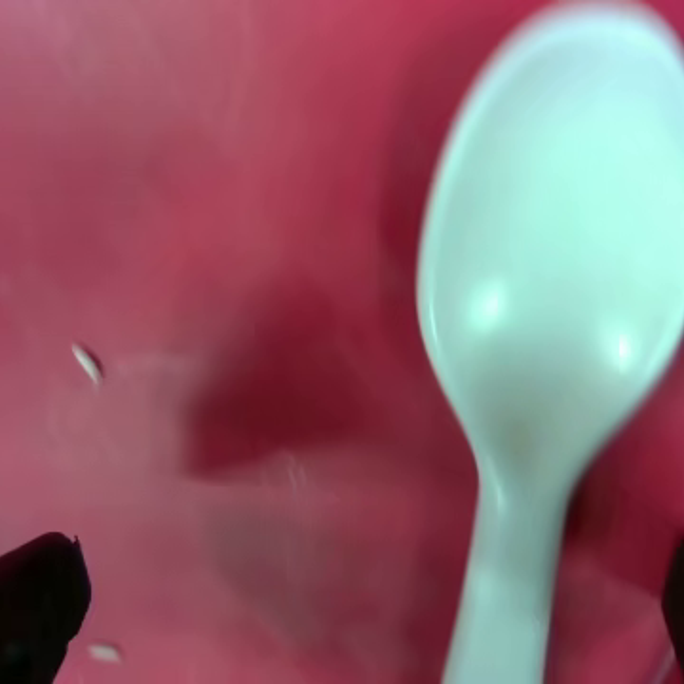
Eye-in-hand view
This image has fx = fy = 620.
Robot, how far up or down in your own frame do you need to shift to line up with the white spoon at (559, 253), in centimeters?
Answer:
Estimate: 5.0 centimetres up.
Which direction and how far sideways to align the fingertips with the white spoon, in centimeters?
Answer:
Should be 2.3 centimetres to the right.
